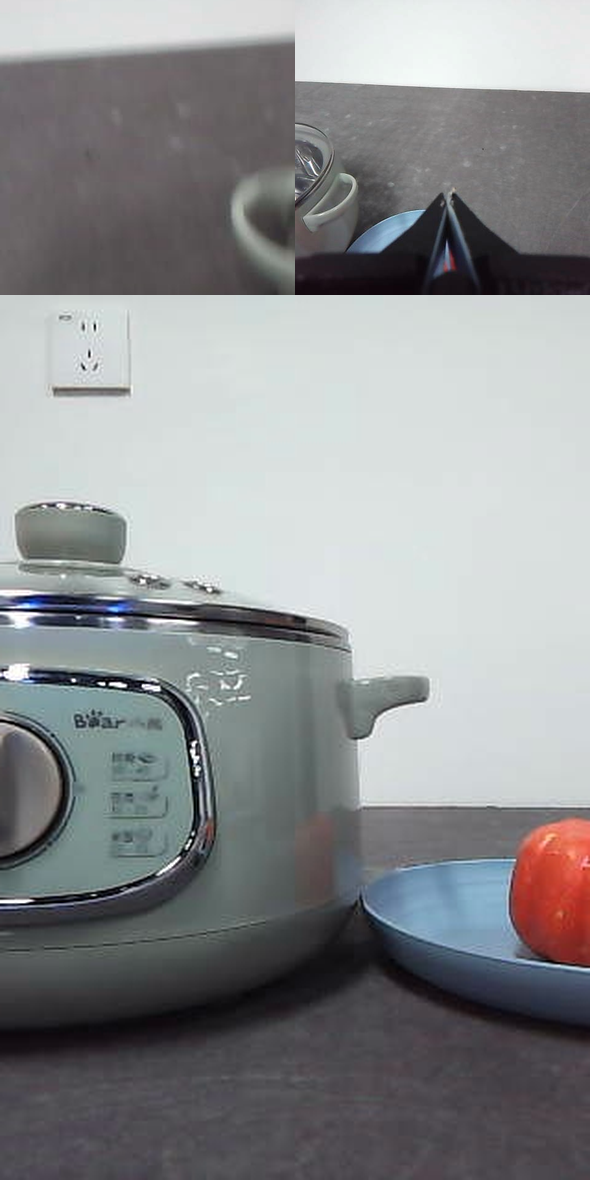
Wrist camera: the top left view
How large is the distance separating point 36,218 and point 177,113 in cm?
21.0

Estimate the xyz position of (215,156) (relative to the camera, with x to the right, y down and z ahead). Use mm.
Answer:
(57, 7, 540)

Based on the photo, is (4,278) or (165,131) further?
(165,131)

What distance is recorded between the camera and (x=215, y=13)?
31.39 inches

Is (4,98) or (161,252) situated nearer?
(161,252)

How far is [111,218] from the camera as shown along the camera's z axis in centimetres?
46.0

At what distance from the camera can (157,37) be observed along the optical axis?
2.634ft

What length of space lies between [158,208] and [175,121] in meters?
0.152

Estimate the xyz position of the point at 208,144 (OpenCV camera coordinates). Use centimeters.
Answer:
(5.3, -0.2, 56.0)

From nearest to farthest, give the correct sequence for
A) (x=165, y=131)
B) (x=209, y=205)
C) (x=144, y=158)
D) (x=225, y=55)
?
(x=209, y=205), (x=144, y=158), (x=165, y=131), (x=225, y=55)

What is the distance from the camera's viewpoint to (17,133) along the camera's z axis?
0.596 metres

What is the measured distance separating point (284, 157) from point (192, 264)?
6.46 inches

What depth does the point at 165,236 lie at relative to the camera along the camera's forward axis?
0.437m

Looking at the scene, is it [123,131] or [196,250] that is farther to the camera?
[123,131]

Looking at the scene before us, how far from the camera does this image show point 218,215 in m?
0.459

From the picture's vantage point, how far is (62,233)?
1.460ft

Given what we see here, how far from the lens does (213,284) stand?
390 millimetres

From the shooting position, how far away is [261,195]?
24.8 cm

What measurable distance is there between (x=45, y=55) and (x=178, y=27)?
0.167m

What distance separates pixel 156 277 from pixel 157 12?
1.513 feet

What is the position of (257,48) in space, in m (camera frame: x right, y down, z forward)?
(0.133, -0.119, 0.787)

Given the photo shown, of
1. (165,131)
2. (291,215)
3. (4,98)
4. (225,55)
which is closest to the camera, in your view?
(291,215)

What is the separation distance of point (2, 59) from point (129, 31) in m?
0.159
